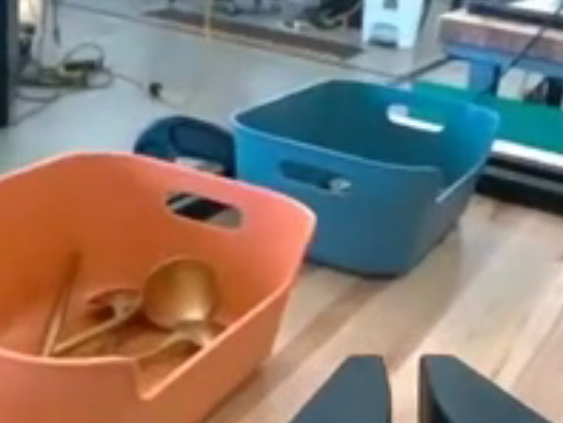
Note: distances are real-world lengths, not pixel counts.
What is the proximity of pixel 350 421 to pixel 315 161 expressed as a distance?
0.48 meters

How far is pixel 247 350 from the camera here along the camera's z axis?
429 millimetres

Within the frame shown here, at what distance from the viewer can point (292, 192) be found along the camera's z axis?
57.9 centimetres

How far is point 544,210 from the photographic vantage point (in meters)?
0.74

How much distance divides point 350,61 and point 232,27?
0.80 m

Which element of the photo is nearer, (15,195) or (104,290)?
(15,195)

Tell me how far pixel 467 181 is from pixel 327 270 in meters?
0.13

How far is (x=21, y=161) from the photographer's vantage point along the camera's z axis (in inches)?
126.84

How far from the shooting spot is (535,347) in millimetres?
520

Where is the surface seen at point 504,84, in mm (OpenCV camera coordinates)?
(465, -264, 1916)

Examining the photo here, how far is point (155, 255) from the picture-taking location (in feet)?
1.66

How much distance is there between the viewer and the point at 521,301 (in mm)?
578

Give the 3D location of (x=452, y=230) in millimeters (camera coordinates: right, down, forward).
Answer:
(127, 14, 676)

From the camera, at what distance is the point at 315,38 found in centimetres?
527.7

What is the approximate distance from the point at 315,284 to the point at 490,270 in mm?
129

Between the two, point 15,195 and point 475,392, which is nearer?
point 475,392

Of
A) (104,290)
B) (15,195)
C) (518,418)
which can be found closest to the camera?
(518,418)

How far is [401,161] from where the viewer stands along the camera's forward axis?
2.443 ft

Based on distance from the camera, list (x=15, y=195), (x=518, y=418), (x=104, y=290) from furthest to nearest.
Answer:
(x=104, y=290) > (x=15, y=195) > (x=518, y=418)

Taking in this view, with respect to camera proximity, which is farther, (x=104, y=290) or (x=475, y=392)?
(x=104, y=290)

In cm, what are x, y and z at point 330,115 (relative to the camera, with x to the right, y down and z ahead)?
(3.9, -7.5, 73.4)

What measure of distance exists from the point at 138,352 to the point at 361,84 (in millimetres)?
357
